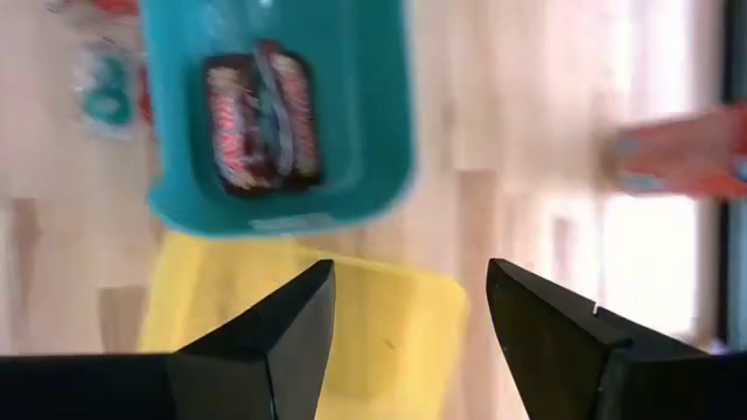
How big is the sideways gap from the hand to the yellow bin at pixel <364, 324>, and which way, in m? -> Left: 0.024 meters
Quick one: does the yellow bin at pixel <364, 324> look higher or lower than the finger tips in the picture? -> Lower
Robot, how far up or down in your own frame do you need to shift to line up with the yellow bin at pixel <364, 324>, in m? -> Down: 0.133 meters
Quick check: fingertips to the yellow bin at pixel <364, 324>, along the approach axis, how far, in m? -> 0.151 meters
